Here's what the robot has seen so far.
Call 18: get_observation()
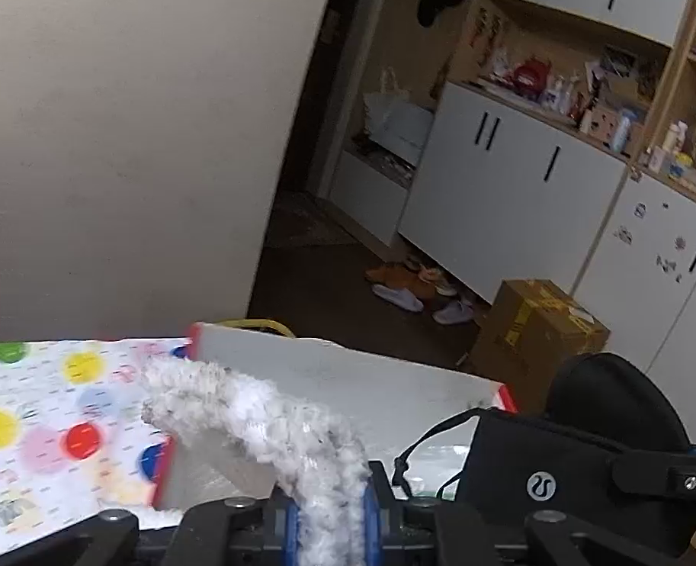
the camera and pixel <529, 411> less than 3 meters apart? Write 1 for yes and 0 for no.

1

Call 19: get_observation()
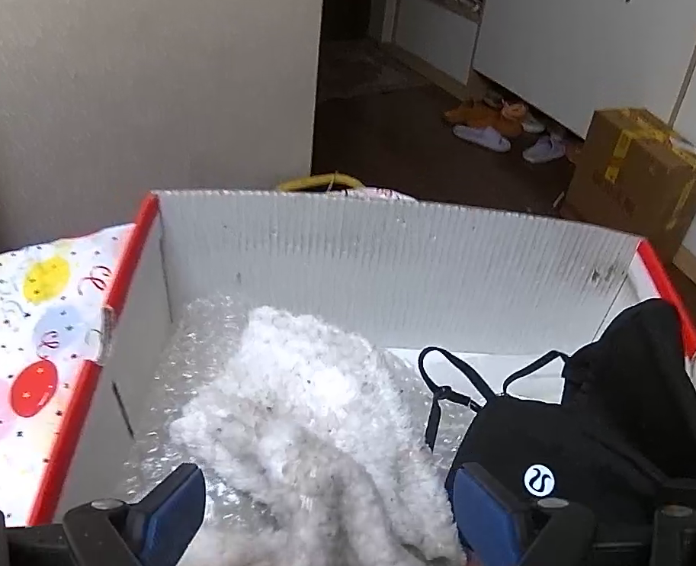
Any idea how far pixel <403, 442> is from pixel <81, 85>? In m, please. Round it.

That's roughly 1.0 meters.

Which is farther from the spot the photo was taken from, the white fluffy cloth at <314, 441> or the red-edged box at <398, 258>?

The red-edged box is the farther one.

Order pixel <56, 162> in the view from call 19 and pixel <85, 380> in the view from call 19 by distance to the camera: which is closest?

Pretty sure it's pixel <85, 380> in the view from call 19.

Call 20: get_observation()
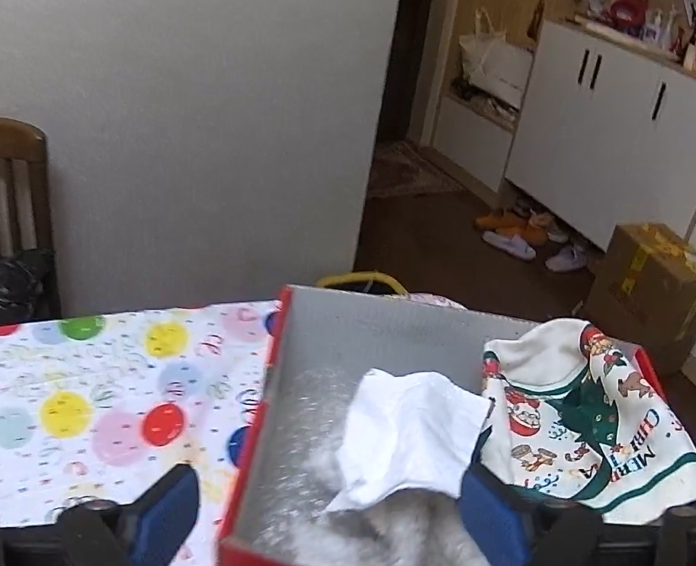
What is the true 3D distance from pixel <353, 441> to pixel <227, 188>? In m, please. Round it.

1.0 meters or so.

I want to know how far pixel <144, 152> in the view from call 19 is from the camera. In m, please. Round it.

Around 1.1 meters.

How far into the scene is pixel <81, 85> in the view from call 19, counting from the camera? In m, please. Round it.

Roughly 0.9 meters from the viewpoint.

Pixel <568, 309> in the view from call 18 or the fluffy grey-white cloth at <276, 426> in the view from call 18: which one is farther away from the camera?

Looks like pixel <568, 309> in the view from call 18.

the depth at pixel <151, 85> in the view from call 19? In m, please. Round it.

That's 1.0 meters.

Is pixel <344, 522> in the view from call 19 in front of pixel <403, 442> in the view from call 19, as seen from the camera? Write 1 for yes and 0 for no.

1

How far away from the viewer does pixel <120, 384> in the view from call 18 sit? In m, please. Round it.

Roughly 0.5 meters.

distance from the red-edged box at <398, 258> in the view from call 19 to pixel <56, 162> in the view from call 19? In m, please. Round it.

Just about 0.9 meters.

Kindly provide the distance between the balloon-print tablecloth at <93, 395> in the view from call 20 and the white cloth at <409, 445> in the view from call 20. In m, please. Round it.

The distance is about 0.3 meters.

